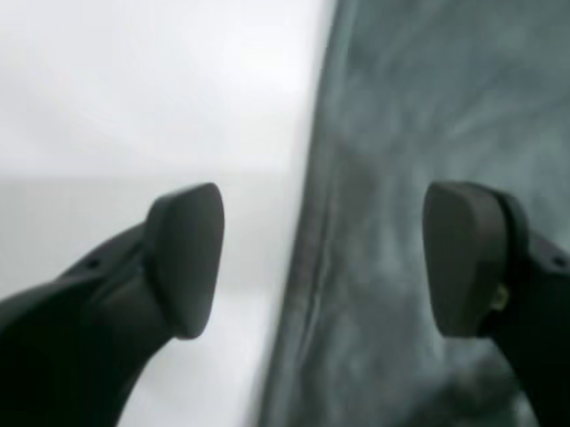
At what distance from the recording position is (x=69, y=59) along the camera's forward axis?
0.468 ft

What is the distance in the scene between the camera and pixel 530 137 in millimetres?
175

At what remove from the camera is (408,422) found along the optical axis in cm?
14.5

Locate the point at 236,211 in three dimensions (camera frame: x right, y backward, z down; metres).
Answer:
(-0.018, -0.144, -0.001)

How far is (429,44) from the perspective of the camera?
16.4 cm

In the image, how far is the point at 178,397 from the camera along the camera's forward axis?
0.439 ft

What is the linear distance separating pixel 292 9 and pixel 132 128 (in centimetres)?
8.0

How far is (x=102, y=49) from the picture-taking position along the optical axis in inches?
5.67

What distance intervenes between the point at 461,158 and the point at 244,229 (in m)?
0.108

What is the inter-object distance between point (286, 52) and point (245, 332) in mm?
113

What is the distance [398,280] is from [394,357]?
32 mm

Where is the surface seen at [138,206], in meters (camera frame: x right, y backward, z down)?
(-0.052, -0.141, -0.002)

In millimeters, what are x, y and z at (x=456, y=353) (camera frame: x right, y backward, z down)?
(75, -148, 61)

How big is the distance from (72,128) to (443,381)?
17.5 cm

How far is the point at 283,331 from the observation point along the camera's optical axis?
0.466ft

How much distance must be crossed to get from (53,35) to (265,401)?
154 mm

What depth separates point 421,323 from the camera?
0.146 meters

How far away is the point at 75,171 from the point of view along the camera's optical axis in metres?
0.139
